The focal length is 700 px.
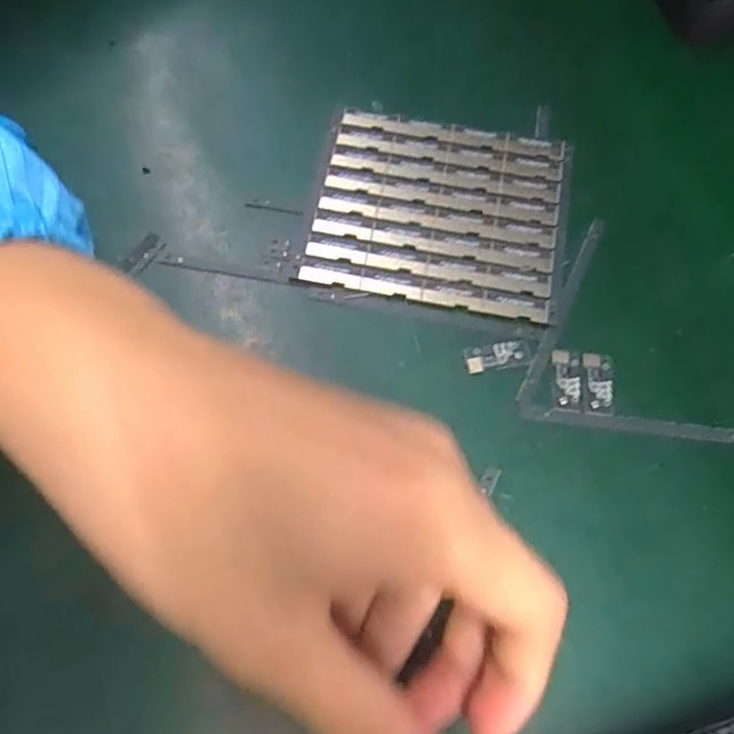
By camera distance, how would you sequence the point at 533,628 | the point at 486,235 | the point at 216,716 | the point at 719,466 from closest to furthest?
the point at 533,628 < the point at 216,716 < the point at 719,466 < the point at 486,235

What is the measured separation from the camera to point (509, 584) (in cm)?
17.1

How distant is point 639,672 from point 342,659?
0.414 ft

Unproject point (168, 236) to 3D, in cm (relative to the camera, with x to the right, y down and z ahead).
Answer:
(-8.3, -5.5, 29.5)

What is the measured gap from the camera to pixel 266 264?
0.291 metres

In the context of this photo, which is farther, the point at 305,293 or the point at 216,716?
the point at 305,293

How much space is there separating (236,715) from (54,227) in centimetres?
16.3

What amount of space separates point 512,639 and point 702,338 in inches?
17.83

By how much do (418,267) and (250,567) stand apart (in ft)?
0.549

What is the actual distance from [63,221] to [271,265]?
0.326 feet

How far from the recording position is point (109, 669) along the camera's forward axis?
24.0 centimetres

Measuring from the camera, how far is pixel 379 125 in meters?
0.321

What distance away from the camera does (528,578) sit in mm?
174

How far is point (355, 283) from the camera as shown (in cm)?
28.7

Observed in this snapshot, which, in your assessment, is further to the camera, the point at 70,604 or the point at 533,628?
the point at 70,604

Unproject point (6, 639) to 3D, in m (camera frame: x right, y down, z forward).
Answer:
(-0.125, 0.095, 0.244)

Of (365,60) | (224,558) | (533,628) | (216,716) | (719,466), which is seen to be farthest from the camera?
(365,60)

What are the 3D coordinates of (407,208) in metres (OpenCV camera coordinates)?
(0.018, -0.069, 0.304)

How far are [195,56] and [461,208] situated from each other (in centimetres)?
15.3

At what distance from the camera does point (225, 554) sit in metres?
0.155

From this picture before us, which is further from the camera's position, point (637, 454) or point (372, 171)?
point (372, 171)

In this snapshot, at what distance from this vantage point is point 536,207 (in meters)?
0.306

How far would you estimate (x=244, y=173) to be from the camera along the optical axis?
30.9 cm
